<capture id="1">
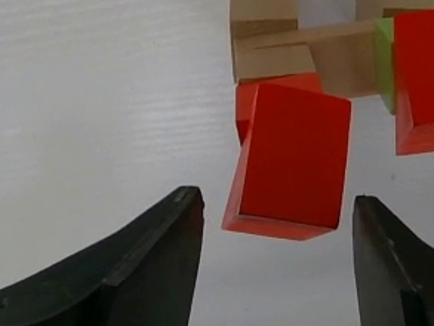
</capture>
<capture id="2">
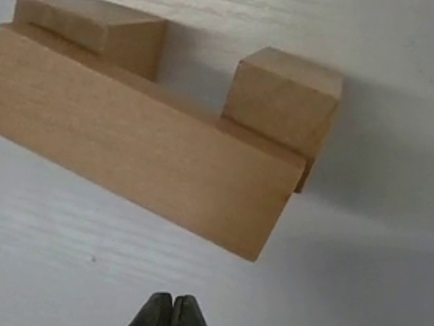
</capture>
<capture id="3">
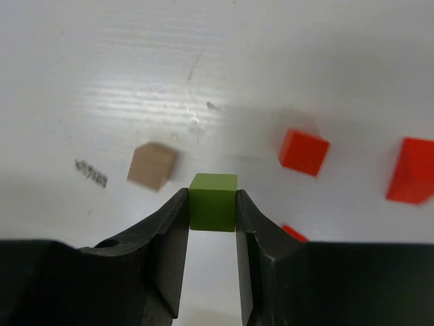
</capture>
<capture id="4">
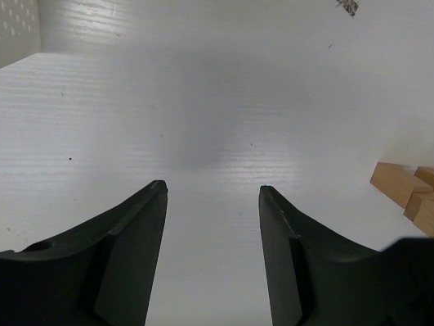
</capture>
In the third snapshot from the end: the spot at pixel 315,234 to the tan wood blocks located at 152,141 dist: 0.081 m
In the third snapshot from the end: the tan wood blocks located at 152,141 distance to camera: 0.137 m
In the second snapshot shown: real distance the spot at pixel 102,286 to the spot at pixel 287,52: 0.104 m
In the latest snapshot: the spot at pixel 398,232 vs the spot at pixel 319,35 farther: the spot at pixel 398,232
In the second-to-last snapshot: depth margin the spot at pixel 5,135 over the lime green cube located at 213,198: 0.079 m
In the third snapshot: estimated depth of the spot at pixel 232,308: 0.235 m
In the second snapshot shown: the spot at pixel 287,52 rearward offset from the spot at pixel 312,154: 0.044 m
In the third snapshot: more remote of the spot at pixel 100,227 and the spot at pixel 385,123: the spot at pixel 100,227
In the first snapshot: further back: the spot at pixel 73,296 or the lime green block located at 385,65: the lime green block located at 385,65
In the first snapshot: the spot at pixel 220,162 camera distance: 0.291 m
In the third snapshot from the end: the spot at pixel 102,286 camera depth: 0.218 m
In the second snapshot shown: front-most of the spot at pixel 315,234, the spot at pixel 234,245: the spot at pixel 234,245
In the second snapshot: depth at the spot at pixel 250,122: 0.144 m
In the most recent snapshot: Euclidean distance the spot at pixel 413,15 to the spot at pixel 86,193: 0.315 m
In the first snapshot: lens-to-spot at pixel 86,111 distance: 0.280 m
